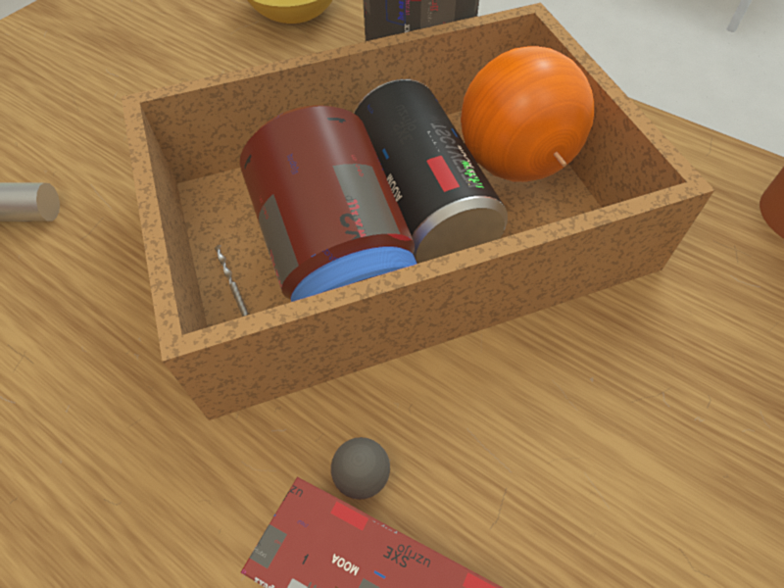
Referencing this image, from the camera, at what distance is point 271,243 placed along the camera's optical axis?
0.305 meters

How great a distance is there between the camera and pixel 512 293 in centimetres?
32.6

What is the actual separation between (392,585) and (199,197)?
0.964 feet

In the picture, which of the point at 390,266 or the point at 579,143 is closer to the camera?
the point at 390,266

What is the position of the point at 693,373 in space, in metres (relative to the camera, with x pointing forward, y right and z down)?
(0.333, 0.177, 0.047)

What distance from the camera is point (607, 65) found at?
1.699 m

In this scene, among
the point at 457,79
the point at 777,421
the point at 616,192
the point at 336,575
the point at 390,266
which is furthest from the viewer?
the point at 457,79

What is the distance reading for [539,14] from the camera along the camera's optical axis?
40.7 centimetres

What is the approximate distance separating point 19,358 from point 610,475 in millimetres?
350

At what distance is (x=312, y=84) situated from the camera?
39.1cm

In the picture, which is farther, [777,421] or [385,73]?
[385,73]

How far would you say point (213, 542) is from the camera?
28.5cm

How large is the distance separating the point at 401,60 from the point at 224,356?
24.9 cm

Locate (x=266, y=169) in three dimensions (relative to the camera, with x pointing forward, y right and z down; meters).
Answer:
(0.304, -0.068, -0.067)

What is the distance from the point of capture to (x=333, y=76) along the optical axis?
0.392 metres

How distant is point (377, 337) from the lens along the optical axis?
31.2cm

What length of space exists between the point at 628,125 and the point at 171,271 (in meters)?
0.280
